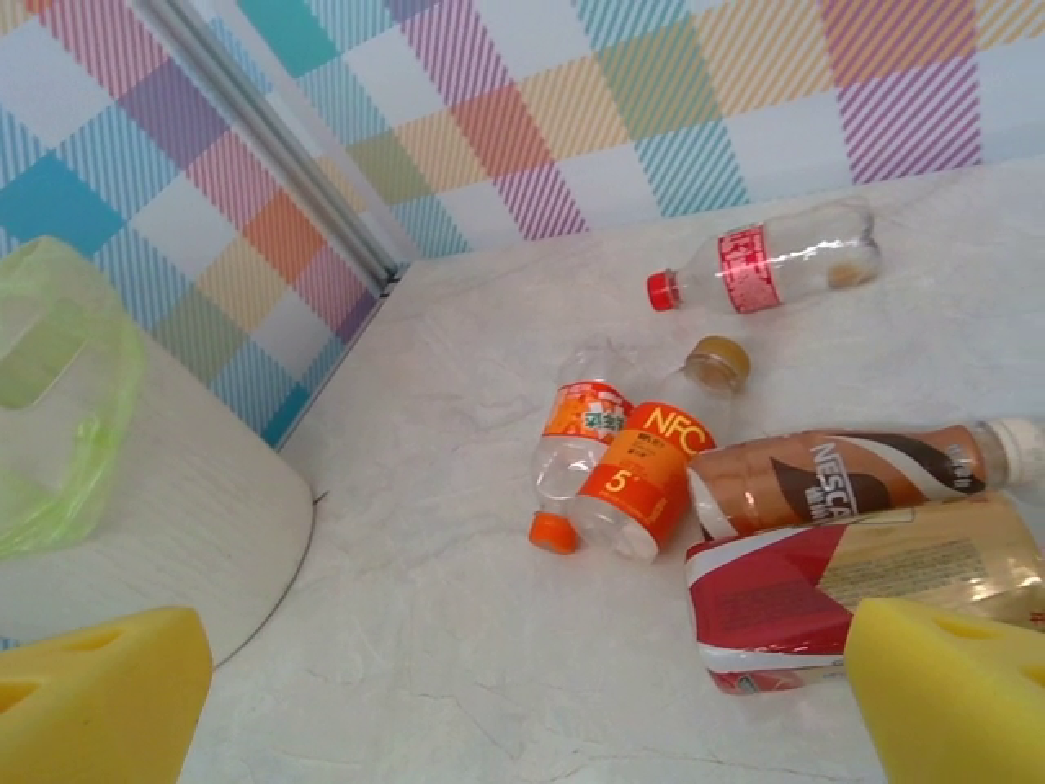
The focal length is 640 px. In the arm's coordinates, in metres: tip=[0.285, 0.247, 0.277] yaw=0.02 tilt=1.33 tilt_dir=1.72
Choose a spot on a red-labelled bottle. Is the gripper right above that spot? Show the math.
Red-labelled bottle: at (760, 265)
Going straight down, the gripper lands: below the picture
Error right in the picture ≈ 0.081 m
Error up in the picture ≈ 0.341 m
Picture right, in the arm's axes = (cos(yaw), sin(yaw)) = (cos(0.02), sin(0.02)) = (1.000, 0.020)
Picture up, in the arm's axes = (-sin(yaw), cos(yaw)) = (-0.020, 1.000)
Move = error right · picture right + error up · picture up = 0.081 · (1.000, 0.020) + 0.341 · (-0.020, 1.000) = (0.074, 0.343) m
New position = tip + move = (0.285, 0.247) + (0.074, 0.343) = (0.359, 0.590) m
Distance to move = √(0.074² + 0.343²) = 0.351 m
Lined up (within 0.02 m)? 0.351 ≥ 0.02, so no
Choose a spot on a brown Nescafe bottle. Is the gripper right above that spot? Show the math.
Brown Nescafe bottle: at (849, 474)
Going straight down, the gripper lands: below the picture
Error right in the picture ≈ 0.071 m
Error up in the picture ≈ 0.159 m
Picture right, in the arm's axes = (cos(yaw), sin(yaw)) = (cos(0.02), sin(0.02)) = (1.000, 0.020)
Picture up, in the arm's axes = (-sin(yaw), cos(yaw)) = (-0.020, 1.000)
Move = error right · picture right + error up · picture up = 0.071 · (1.000, 0.020) + 0.159 · (-0.020, 1.000) = (0.068, 0.160) m
New position = tip + move = (0.285, 0.247) + (0.068, 0.160) = (0.353, 0.407) m
Distance to move = √(0.068² + 0.160²) = 0.174 m
Lined up (within 0.02 m)? 0.174 ≥ 0.02, so no
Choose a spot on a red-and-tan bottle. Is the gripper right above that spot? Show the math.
Red-and-tan bottle: at (817, 596)
Going straight down, the gripper lands: below the picture
Error right in the picture ≈ 0.037 m
Error up in the picture ≈ 0.097 m
Picture right, in the arm's axes = (cos(yaw), sin(yaw)) = (cos(0.02), sin(0.02)) = (1.000, 0.020)
Picture up, in the arm's axes = (-sin(yaw), cos(yaw)) = (-0.020, 1.000)
Move = error right · picture right + error up · picture up = 0.037 · (1.000, 0.020) + 0.097 · (-0.020, 1.000) = (0.035, 0.098) m
New position = tip + move = (0.285, 0.247) + (0.035, 0.098) = (0.320, 0.345) m
Distance to move = √(0.035² + 0.098²) = 0.104 m
Lined up (within 0.02 m)? 0.104 ≥ 0.02, so no
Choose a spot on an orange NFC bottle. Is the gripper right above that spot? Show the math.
Orange NFC bottle: at (645, 474)
Going straight down, the gripper lands: below the picture
Error right in the picture ≈ -0.026 m
Error up in the picture ≈ 0.196 m
Picture right, in the arm's axes = (cos(yaw), sin(yaw)) = (cos(0.02), sin(0.02)) = (1.000, 0.020)
Picture up, in the arm's axes = (-sin(yaw), cos(yaw)) = (-0.020, 1.000)
Move = error right · picture right + error up · picture up = -0.026 · (1.000, 0.020) + 0.196 · (-0.020, 1.000) = (-0.030, 0.195) m
New position = tip + move = (0.285, 0.247) + (-0.030, 0.195) = (0.255, 0.442) m
Distance to move = √((-0.030)² + 0.195²) = 0.197 m
Lined up (within 0.02 m)? 0.197 ≥ 0.02, so no
